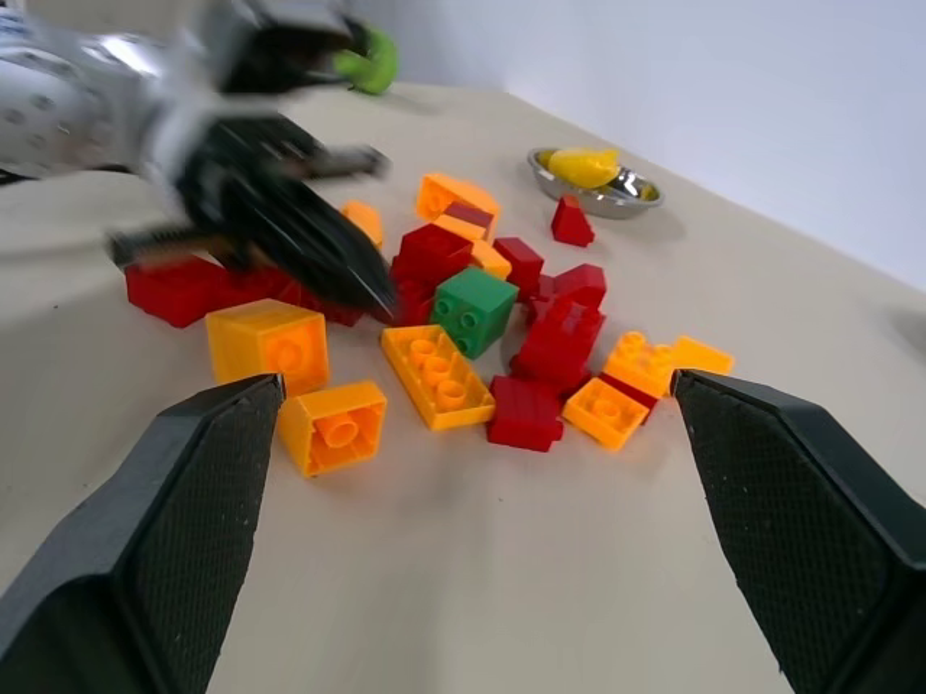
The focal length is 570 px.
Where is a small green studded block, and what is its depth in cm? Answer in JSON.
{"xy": [473, 302], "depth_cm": 29.1}
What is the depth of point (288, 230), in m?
0.224
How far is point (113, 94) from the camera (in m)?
0.231
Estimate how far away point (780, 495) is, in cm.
7.2
